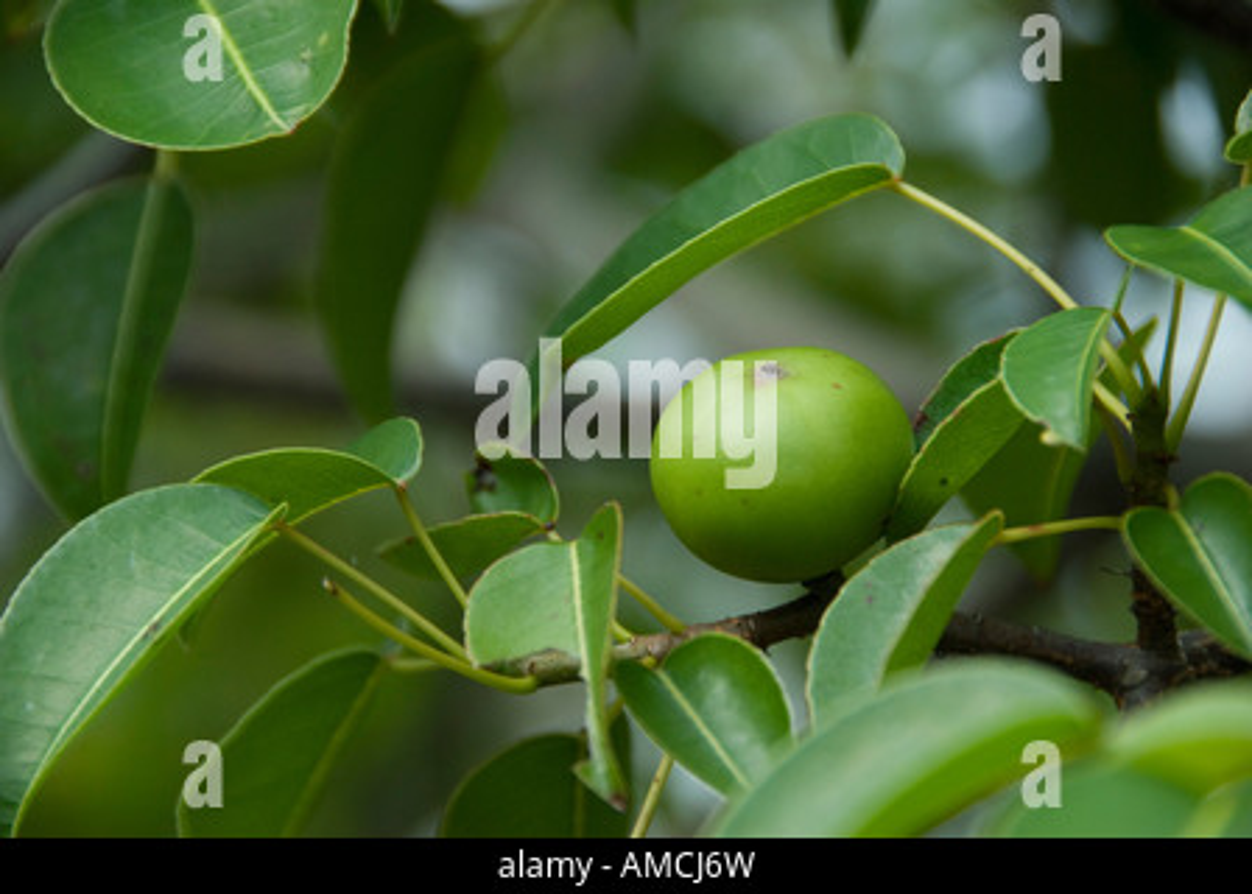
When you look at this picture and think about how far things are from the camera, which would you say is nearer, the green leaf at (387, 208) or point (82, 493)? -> point (82, 493)
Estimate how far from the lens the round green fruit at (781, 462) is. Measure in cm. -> 30.7
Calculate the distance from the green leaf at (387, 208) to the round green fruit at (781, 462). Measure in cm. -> 18.3
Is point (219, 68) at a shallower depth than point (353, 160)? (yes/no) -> Yes
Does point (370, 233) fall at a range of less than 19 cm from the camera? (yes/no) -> No
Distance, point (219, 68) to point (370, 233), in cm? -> 16.1
